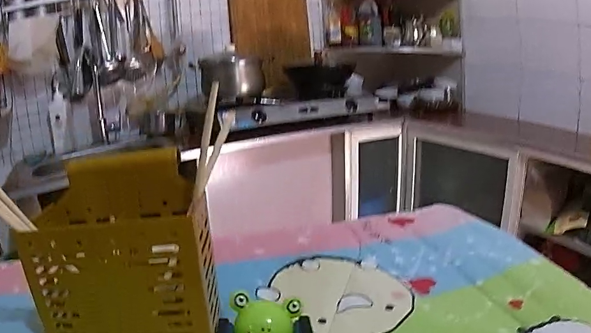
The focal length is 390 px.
Measured from the camera, the pot at pixel [236, 75] is 1.340 metres away.
Side to side, the width of the pot at pixel [236, 75] is about 0.232 metres.
The distance of the yellow basket at pixel [116, 263] from the pot at pixel [236, 75] is about 1.206 metres.
